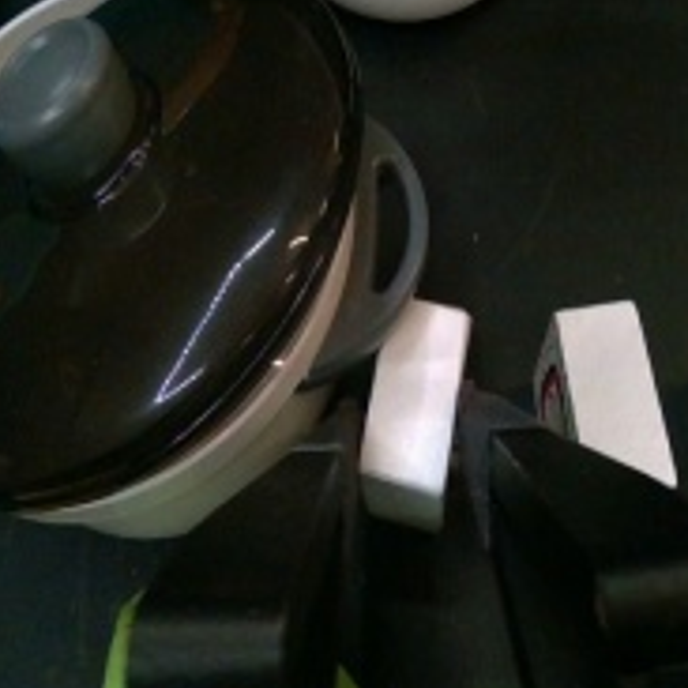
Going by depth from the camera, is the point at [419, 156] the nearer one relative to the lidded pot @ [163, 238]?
No.

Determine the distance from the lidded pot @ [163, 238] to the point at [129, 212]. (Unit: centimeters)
0.9cm.

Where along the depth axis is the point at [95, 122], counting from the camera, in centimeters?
11.5cm.

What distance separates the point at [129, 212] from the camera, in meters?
0.121m.

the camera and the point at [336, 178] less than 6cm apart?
No.

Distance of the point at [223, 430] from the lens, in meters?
0.120m.

